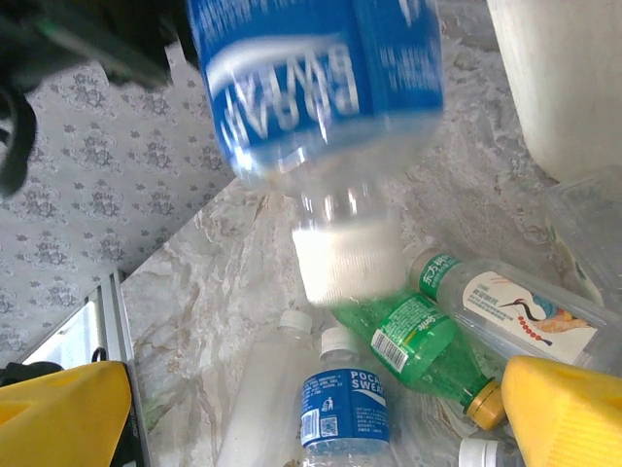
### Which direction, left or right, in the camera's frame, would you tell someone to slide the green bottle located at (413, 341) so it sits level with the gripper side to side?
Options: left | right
left

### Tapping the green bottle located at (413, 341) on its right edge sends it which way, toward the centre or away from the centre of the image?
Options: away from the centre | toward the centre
toward the centre

